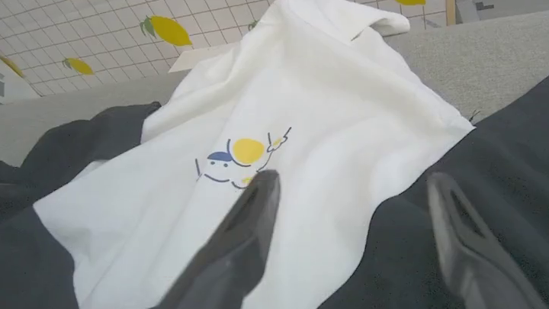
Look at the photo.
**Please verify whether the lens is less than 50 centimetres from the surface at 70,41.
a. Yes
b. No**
b

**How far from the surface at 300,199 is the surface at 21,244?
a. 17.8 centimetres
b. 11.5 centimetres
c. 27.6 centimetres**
a

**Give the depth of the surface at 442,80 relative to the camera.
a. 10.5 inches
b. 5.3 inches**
a

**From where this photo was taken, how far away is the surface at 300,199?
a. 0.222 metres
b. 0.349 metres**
a

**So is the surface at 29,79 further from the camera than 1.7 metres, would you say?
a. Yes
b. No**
b

